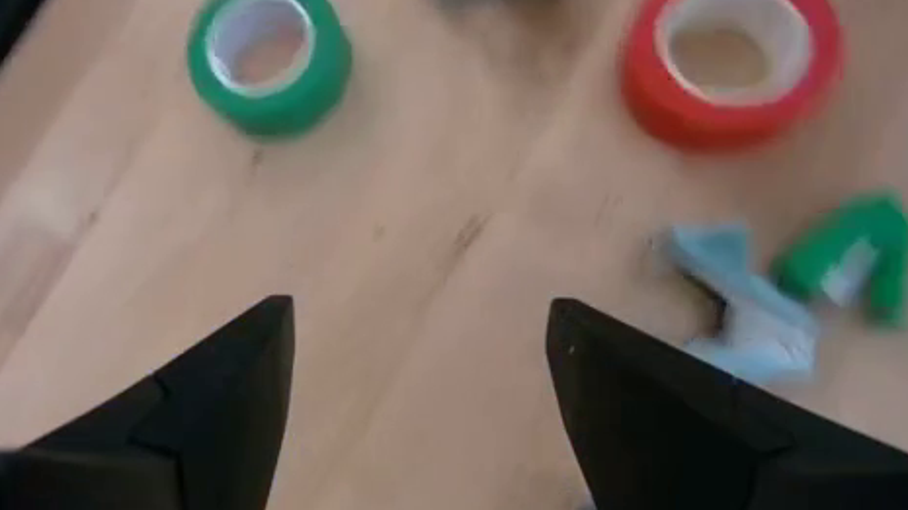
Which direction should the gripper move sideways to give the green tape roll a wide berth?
right

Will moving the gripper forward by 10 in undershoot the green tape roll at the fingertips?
no

